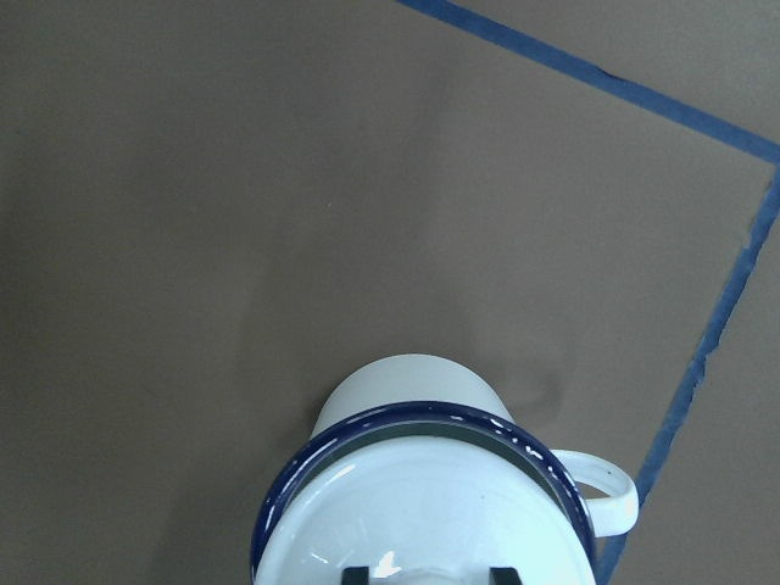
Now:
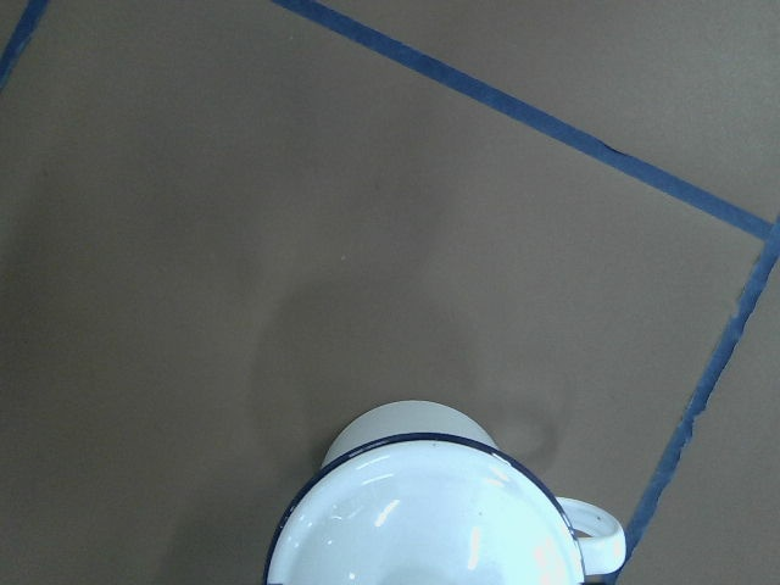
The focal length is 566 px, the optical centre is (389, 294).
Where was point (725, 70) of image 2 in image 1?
out of view
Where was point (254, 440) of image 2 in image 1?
[246, 401]
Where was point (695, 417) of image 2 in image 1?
[707, 355]
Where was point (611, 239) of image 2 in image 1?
[611, 171]
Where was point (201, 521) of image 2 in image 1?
[197, 486]
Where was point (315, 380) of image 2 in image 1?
[305, 336]
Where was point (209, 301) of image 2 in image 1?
[190, 259]
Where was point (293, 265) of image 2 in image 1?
[276, 216]
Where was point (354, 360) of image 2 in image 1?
[345, 312]
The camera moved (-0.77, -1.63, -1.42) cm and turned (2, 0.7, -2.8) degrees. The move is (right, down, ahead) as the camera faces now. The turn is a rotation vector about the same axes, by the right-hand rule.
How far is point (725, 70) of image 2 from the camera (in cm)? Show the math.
Same point in image 1: out of view, so can't triangulate
Depth by eye ≈ 29.2 cm
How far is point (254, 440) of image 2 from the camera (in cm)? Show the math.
Same point in image 1: (246, 401)
Lens distortion: small
Without the rotation = (246, 401) rotated by (-2, -0.7, 2.8) degrees = (232, 415)
Disparity in y = 415 − 440 = -25 px
Pixels from centre = 415 − 294 = 121 px
Depth = (focal length × move down − pixels from centre × move ahead) / disparity = (566 × (-1.63) − 121 × (-1.42)) / (-25) = (-922.58 − (-171.82)) / (-25) = -750.76 / (-25) = 30.0 cm
